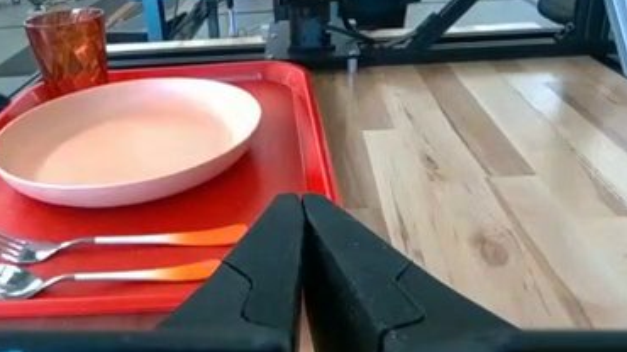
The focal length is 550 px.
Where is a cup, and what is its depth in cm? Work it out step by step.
Location: (66, 46)
Edge pixels: (60, 10), (80, 88)
Size in the image = √((80 − 60)² + (88 − 10)²) = 81 px
Physical size ≈ 9.3 cm
Depth = focal length × physical size ÷ size in the image = 550 × 9.3 ÷ 81 = 63.1 cm
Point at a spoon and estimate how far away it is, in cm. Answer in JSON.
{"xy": [66, 273], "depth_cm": 37.8}
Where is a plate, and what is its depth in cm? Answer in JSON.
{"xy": [127, 134], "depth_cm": 57.9}
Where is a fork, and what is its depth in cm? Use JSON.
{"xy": [88, 241], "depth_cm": 40.5}
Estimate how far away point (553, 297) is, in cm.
32.4
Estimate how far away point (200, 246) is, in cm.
39.5
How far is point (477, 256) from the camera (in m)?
0.363
